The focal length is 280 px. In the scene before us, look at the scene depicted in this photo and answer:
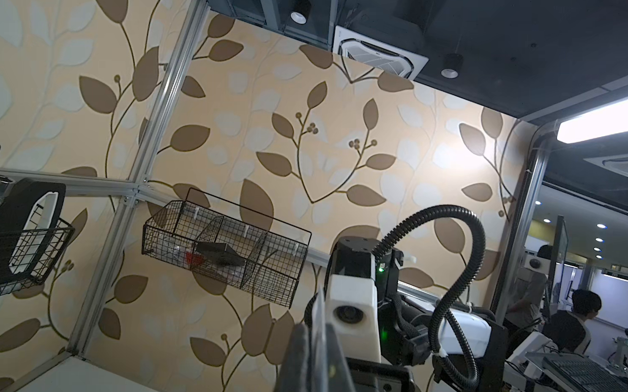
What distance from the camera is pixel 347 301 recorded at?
0.679 feet

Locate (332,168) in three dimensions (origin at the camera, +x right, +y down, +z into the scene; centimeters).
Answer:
(5.2, -7.6, 79.7)

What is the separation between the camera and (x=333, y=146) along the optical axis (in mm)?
796

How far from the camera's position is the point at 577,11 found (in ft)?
8.10

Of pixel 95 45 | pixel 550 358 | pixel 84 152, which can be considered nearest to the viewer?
pixel 95 45

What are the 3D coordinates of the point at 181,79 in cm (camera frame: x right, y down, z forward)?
(-38.0, -31.3, 79.0)

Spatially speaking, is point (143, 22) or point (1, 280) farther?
point (143, 22)

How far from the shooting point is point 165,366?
80.3 cm

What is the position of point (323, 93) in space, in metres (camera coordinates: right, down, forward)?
(0.026, -0.276, 0.795)

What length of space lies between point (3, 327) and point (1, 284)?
1.071 feet

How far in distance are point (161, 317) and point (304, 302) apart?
0.40 m

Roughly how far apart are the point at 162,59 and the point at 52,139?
33.7cm

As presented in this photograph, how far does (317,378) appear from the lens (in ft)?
0.24

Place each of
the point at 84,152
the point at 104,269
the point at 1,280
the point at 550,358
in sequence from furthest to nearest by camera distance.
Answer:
1. the point at 104,269
2. the point at 550,358
3. the point at 84,152
4. the point at 1,280

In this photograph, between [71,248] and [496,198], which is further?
[496,198]

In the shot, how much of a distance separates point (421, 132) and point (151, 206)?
0.78m

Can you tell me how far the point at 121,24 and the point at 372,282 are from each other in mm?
702

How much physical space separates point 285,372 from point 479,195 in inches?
33.98

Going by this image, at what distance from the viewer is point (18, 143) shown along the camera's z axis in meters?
0.47

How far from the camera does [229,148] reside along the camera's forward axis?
0.80m

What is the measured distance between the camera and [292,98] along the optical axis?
2.610 ft

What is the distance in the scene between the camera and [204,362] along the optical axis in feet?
2.63

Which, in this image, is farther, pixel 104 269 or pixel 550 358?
pixel 104 269
